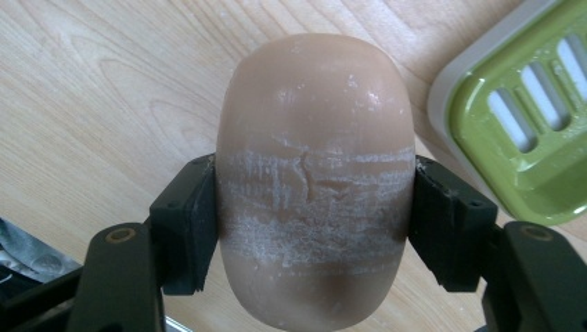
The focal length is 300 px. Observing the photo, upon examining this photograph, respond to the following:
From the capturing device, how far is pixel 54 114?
6.29 inches

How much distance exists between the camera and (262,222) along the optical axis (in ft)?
0.256

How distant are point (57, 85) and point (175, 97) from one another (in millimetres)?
61

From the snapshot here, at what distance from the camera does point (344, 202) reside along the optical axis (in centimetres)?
7.5

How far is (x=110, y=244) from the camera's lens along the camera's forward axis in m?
0.063

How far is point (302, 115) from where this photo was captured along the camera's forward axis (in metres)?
0.070

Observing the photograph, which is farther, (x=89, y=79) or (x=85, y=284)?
(x=89, y=79)

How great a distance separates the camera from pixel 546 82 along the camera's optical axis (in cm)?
14.4

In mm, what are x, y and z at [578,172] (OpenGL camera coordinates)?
(144, -3, -151)

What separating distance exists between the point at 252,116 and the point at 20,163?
178 millimetres

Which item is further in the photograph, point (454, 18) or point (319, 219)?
point (454, 18)

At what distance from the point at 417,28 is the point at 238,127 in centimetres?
11.3

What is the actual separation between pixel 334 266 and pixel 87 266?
0.183 feet

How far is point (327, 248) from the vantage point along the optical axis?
0.078 m

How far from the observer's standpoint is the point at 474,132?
0.128m

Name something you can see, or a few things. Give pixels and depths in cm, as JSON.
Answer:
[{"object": "green soap dish", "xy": [532, 130], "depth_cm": 15.5}]

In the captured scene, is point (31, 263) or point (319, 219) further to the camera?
point (31, 263)

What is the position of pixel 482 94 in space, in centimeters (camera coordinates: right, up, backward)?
(7.7, 2.9, -12.1)
